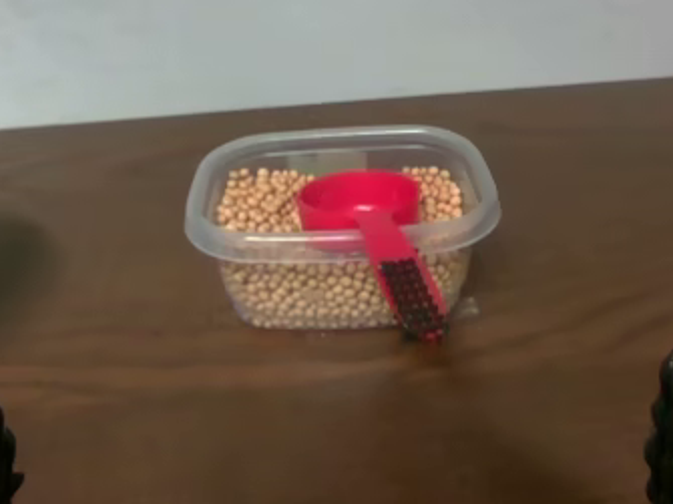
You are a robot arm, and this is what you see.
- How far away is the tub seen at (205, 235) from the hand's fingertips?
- approximately 22.7 cm
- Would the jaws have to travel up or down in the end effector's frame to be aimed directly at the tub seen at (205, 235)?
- down
